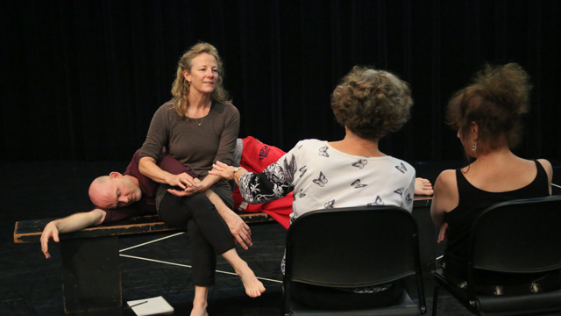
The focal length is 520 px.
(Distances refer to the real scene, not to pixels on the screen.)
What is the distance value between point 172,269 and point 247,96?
11.2ft

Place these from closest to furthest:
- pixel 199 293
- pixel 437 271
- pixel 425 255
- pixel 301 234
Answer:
1. pixel 301 234
2. pixel 437 271
3. pixel 199 293
4. pixel 425 255

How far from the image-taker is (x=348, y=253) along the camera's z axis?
1599 mm

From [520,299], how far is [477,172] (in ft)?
1.48

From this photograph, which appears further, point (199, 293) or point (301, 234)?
point (199, 293)

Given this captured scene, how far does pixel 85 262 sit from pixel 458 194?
178 cm

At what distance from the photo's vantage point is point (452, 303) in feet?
8.46

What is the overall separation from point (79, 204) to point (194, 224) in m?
2.58

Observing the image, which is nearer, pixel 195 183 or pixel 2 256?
pixel 195 183

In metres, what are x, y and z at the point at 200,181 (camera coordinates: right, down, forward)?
(-0.40, 0.12, 2.59)

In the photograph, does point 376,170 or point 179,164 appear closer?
point 376,170

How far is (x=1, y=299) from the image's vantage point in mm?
2697

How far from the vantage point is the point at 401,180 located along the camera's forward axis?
1.69 m

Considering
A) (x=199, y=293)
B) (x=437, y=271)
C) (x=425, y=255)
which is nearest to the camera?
(x=437, y=271)

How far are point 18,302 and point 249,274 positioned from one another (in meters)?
1.27

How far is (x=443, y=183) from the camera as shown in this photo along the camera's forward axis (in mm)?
1796

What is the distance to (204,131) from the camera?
275 cm

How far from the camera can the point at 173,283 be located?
2.93 meters

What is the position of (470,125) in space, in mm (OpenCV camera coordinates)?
(635, -107, 1736)

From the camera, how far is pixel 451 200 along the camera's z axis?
1780mm

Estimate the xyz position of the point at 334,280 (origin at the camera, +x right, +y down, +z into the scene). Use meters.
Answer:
(0.17, 0.38, 1.62)

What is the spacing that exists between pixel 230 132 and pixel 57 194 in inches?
116

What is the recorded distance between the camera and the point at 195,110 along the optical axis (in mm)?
2818
